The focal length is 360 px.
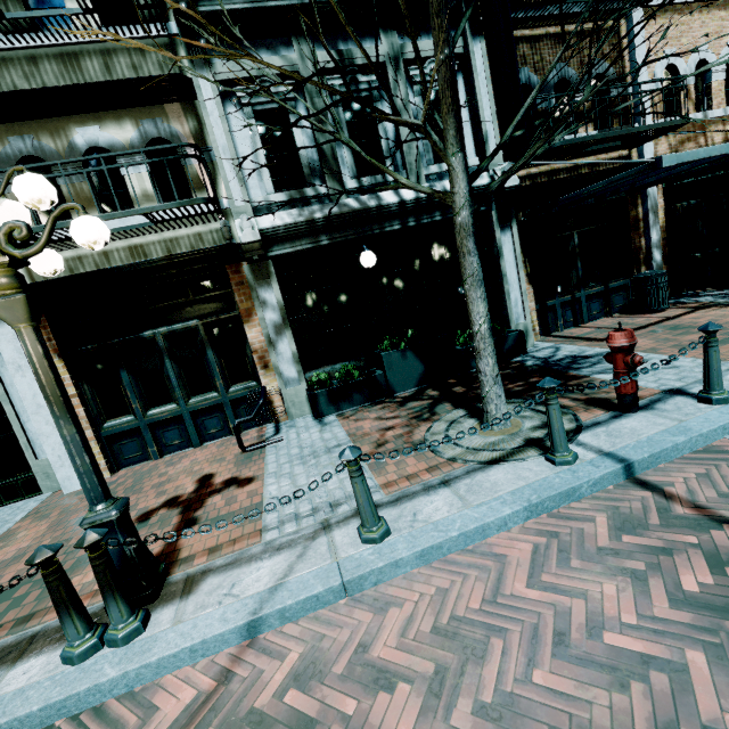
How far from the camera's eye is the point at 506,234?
7602 millimetres

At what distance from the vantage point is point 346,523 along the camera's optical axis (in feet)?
11.3

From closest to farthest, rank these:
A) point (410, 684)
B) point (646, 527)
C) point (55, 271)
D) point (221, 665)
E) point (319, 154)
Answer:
point (410, 684), point (221, 665), point (646, 527), point (55, 271), point (319, 154)

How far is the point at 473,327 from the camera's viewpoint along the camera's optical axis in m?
4.38

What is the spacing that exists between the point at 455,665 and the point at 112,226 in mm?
7536

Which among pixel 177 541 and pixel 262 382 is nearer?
pixel 177 541

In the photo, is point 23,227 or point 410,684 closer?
point 410,684

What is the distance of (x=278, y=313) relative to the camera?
683cm

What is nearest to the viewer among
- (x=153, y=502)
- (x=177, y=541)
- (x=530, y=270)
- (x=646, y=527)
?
(x=646, y=527)

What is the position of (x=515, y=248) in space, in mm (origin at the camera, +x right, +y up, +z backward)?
(3165, 2425, -7645)

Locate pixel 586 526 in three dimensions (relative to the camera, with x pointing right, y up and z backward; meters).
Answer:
(1.76, -1.29, -2.90)

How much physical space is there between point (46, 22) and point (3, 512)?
312 inches

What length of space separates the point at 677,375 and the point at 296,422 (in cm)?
589

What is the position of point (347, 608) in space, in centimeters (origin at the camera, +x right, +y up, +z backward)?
(-12, -180, -269)

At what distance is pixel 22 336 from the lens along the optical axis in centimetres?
267

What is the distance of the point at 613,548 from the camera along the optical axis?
8.68 feet

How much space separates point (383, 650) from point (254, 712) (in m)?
0.82

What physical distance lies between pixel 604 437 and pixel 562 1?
428 cm

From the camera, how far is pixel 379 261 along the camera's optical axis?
7.28 metres

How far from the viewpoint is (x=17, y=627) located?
321 centimetres

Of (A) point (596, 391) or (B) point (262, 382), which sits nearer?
(A) point (596, 391)

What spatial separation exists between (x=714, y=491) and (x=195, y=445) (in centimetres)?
722

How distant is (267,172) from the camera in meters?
6.55
